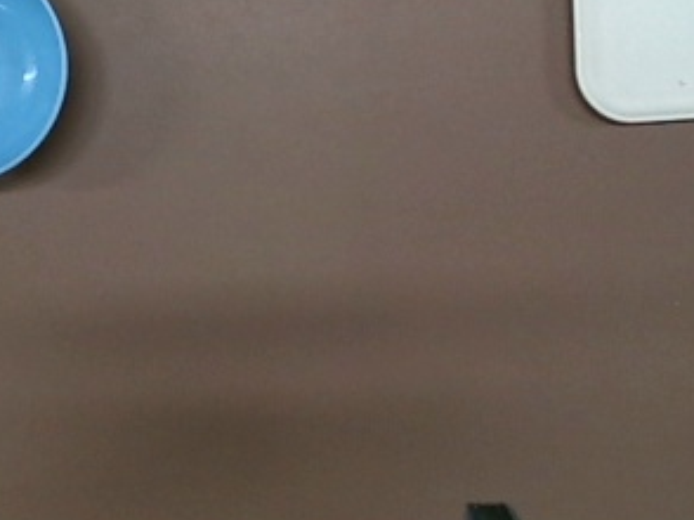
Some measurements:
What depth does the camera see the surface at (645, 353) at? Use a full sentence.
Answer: The camera is separated from the surface at (645, 353) by 0.597m.
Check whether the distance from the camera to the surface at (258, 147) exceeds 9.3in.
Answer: Yes.
